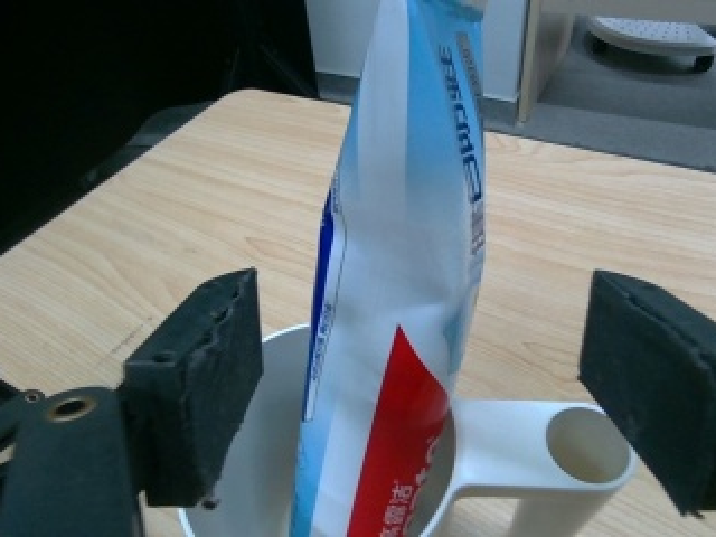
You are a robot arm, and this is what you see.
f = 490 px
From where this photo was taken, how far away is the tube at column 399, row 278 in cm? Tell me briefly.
8.3cm from the camera.
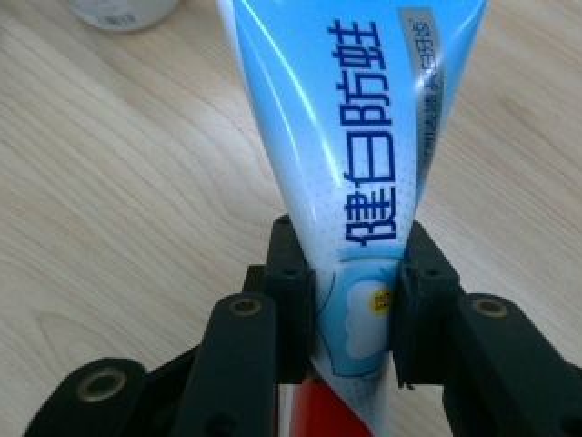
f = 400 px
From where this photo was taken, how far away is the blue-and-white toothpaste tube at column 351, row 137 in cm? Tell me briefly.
7.3cm from the camera.
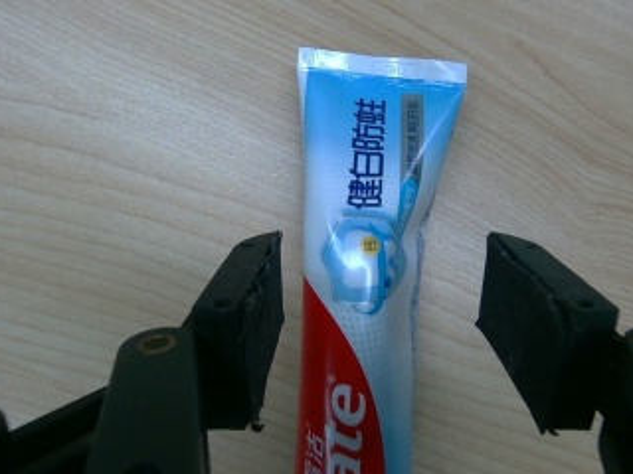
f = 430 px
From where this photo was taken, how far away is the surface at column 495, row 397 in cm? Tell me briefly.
15.5cm from the camera.
